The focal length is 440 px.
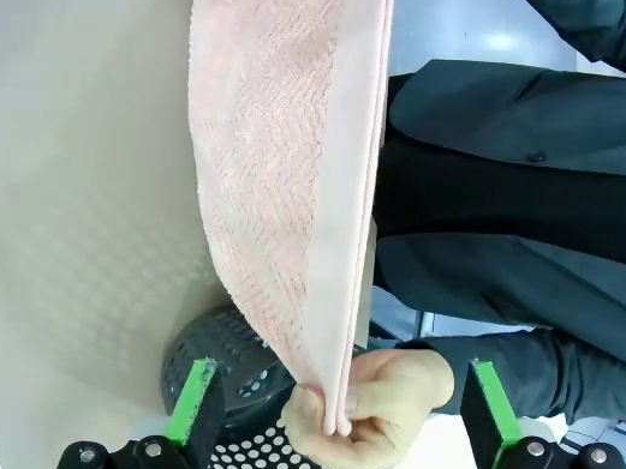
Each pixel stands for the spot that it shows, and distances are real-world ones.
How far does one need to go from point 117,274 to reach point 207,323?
122 mm

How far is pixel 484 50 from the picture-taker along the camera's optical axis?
207.1 cm

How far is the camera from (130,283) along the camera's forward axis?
48.3 cm

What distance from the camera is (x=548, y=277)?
0.46 metres

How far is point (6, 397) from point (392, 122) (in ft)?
2.13

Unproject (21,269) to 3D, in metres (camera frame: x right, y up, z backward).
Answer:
(-0.325, -0.035, -0.408)

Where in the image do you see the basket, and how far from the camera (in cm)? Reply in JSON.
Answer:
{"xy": [244, 460], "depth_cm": 54.5}

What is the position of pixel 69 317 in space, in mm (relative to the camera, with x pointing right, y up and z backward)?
(-284, -93, -446)

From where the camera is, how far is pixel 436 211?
56.8 cm

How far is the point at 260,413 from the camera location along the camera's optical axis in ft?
2.00

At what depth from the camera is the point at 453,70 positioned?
0.58 m

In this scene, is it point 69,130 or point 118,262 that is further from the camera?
point 118,262

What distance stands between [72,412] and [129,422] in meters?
0.08

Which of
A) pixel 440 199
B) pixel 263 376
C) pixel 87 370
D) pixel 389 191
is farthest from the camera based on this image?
pixel 389 191

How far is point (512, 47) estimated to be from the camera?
220.5 cm

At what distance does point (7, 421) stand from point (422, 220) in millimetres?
614

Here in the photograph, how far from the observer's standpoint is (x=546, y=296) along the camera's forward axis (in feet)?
1.52

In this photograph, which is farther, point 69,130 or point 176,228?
point 176,228
